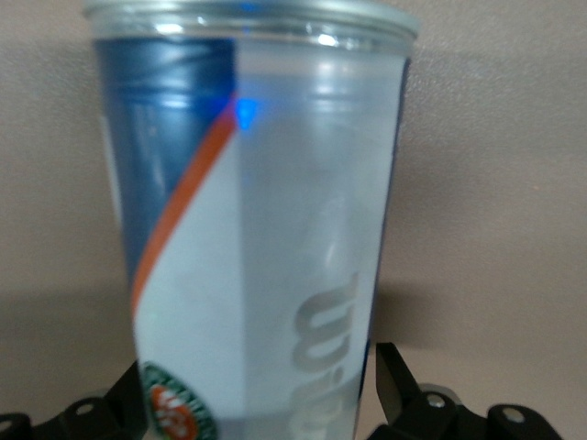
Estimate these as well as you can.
From the look of it, the surface at [435, 315] is 0.154 metres from the camera.
From where the picture was taken, the tennis can at pixel [248, 230] is about 0.090 metres away.
Of the surface at [224, 27] and the surface at [83, 204], the more remote from the camera is the surface at [83, 204].
The distance between the lens and the surface at [318, 276] is 0.103 metres.
The camera is separated from the surface at [254, 306] by 0.096 metres.
